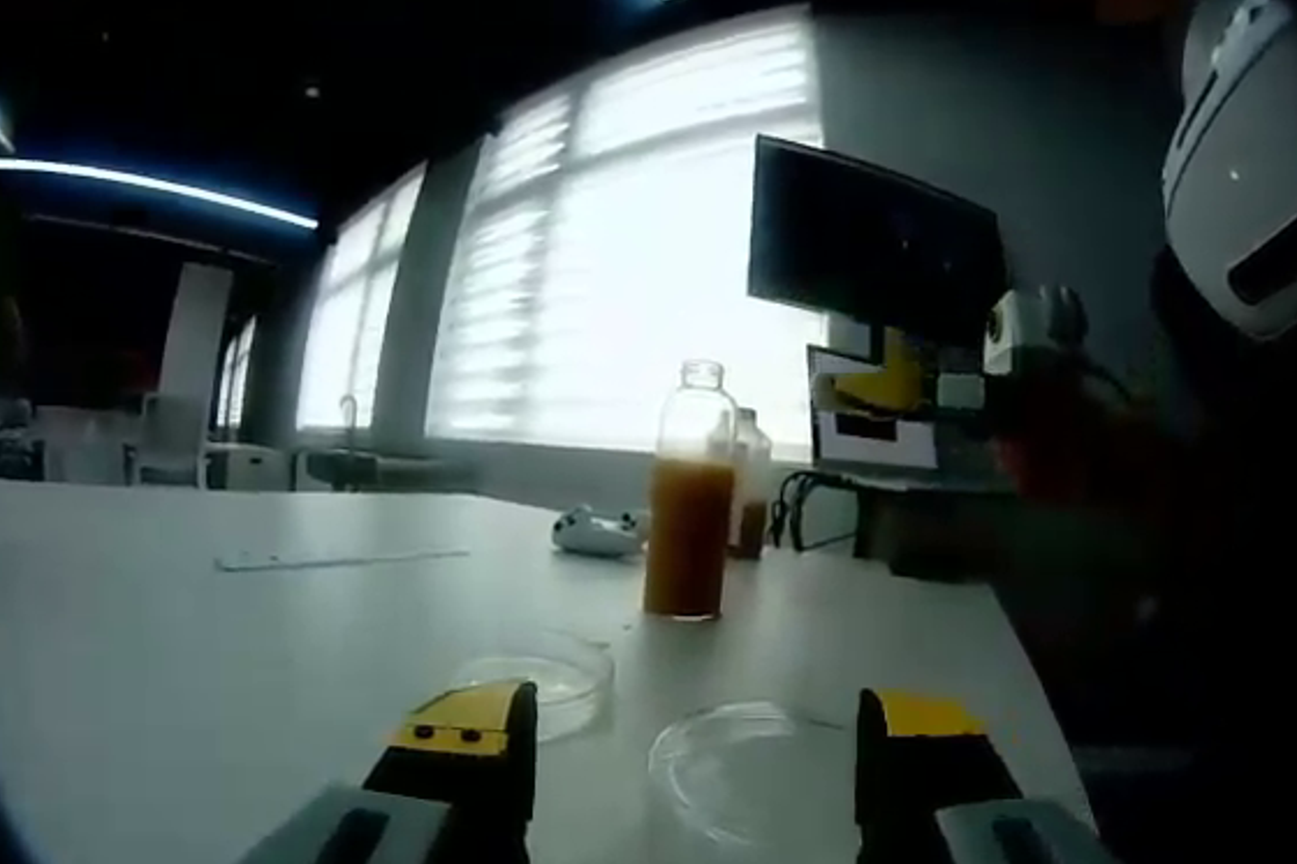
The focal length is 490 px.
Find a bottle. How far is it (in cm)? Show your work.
Location: (693, 478)
Edges: (651, 487), (732, 492)
Size in the image = √((732 − 651)² + (492 − 487)²) = 81 px
Real size ≈ 6.7 cm
Distance from the camera = focal length × real size ÷ size in the image = 490 × 6.7 ÷ 81 = 40.5 cm
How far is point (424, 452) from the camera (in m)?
2.065
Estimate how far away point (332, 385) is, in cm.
279.7
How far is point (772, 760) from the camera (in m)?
0.197
